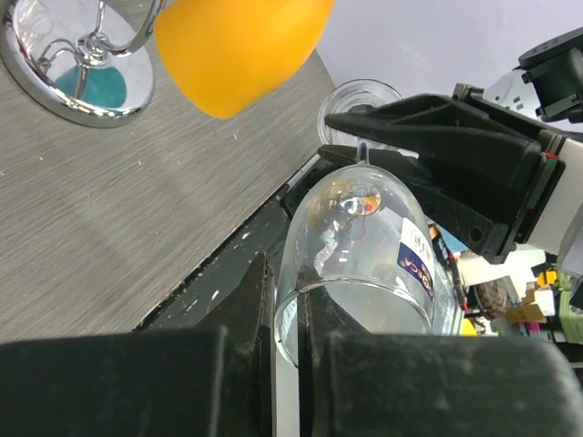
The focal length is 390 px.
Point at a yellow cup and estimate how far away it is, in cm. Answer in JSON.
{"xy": [235, 45], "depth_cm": 23.0}
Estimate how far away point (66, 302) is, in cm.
33.6
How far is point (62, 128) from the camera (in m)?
0.37
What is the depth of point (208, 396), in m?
0.04
